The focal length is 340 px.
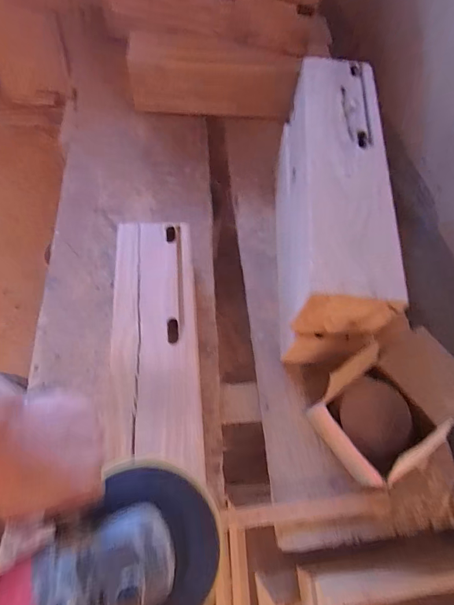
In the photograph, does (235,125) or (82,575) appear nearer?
(82,575)

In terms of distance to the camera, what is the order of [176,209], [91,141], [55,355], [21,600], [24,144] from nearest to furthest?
[21,600]
[55,355]
[176,209]
[91,141]
[24,144]

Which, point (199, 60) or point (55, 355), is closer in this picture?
point (55, 355)

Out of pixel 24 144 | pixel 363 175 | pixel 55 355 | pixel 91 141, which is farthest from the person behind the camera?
pixel 24 144

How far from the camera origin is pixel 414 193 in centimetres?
79.2

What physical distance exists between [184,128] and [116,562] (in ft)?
2.84

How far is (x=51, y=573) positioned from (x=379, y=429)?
0.40 m

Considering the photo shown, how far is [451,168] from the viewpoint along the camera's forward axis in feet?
2.46

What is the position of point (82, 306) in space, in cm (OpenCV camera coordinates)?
(-25.8, 0.8, 61.6)

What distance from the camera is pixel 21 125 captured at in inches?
67.82

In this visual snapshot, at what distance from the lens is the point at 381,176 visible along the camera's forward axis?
481 mm

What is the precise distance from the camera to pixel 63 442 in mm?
287

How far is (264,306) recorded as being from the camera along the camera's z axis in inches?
24.90

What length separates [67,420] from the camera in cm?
29.8

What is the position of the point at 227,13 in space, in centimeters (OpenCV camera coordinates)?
(0.0, -64.3, 77.3)

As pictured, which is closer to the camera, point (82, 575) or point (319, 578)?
point (82, 575)

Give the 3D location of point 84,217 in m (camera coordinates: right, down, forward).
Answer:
(-0.291, -0.172, 0.703)

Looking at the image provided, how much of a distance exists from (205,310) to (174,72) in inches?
22.80

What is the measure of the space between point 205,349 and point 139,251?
0.653 ft

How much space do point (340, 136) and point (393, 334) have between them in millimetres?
314

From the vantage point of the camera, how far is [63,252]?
66.7 cm

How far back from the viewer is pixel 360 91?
0.57m

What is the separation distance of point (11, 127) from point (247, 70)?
1477 millimetres
